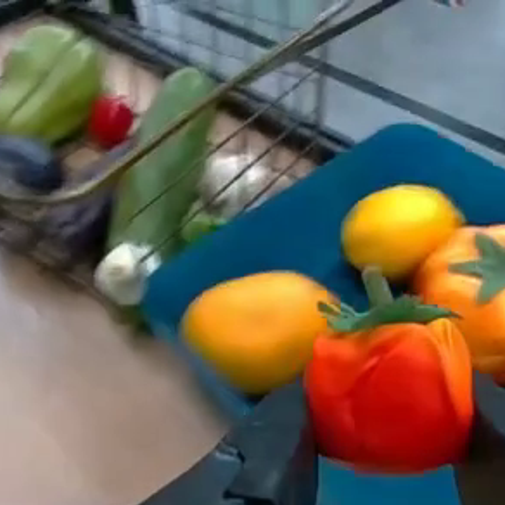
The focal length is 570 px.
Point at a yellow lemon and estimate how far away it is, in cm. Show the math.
Position in the image: (400, 227)
Opposite edges: (353, 265), (438, 189)
Span in the image = sqrt((438 - 353)^2 + (265 - 189)^2) = 114 px
Actual span: about 6.3 cm
Depth = focal length * actual span / span in the image = 570 * 6.3 / 114 = 31.5 cm
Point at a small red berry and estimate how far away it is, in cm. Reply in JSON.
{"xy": [111, 118], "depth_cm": 41.2}
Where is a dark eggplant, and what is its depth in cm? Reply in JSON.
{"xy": [7, 166], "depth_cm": 32.9}
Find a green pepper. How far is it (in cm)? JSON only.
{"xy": [44, 80], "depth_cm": 39.6}
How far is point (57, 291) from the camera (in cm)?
33.8
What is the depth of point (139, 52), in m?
0.494
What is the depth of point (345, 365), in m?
0.093
